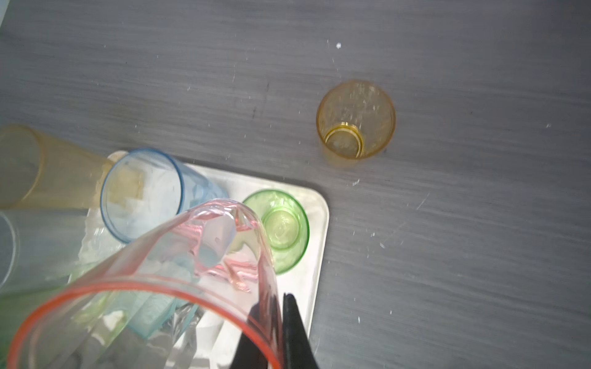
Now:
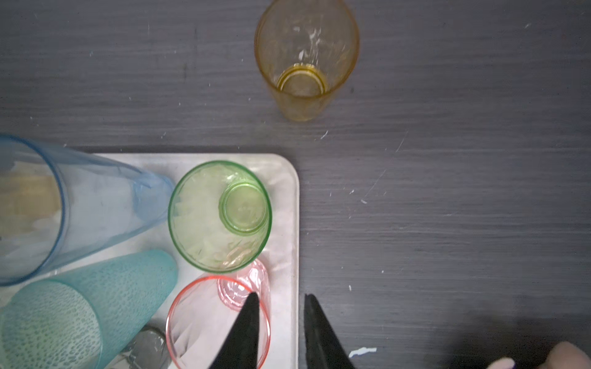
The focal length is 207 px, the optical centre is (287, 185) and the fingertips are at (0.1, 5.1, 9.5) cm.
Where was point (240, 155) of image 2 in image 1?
[285, 185]
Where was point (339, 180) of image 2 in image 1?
[363, 222]
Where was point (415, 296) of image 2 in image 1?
[418, 343]
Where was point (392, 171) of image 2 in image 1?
[411, 225]
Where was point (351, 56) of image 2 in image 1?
[388, 130]
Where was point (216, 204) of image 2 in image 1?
[258, 220]
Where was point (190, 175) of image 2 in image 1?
[255, 196]
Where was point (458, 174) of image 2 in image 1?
[471, 240]
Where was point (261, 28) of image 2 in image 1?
[325, 100]
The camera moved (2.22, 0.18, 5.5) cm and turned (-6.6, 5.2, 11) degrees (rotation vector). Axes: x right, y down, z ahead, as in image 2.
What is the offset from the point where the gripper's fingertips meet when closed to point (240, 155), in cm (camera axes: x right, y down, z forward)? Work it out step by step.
In image 1: (285, 185)
Lens distortion: small
Without the rotation = (285, 185) rotated by (6.6, -5.2, -11) degrees = (264, 163)
Parallax in x = 264 - 240 = 24 px
Pixels from centre = 264 - 287 = -23 px
Depth = (focal length × move right - pixels from centre × move ahead) / parallax = (207 × 2.22 - (-23) × 5.5) / 24 = (459.54 - (-126.5)) / 24 = 586.04 / 24 = 24.4 cm
Right of the camera ≈ -5.5 cm
Down from the camera ≈ -3.3 cm
Offset = (right, down, depth) - fingertips = (-5.5, -3.3, 24.4) - (0.1, 5.1, 9.5) = (-5.6, -8.4, 14.9) cm
Between the fingers? no
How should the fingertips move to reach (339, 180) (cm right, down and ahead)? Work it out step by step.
In image 1: (363, 222)
Lens distortion: small
Without the rotation = (363, 222) rotated by (6.6, -5.2, -11) degrees = (345, 184)
Parallax in x = 345 - 339 = 6 px, too small to triangulate
Depth ≈ 25.1 cm
Right of the camera = (x - centre x) × depth / focal length = (339 - 287) × 25.1 / 207 = 6.3 cm
Down from the camera = (y - centre y) × depth / focal length = (180 - 185) × 25.1 / 207 = -0.6 cm
Offset = (right, down, depth) - fingertips = (6.3, -0.6, 25.1) - (0.1, 5.1, 9.5) = (6.2, -5.7, 15.6) cm
Between the fingers? no
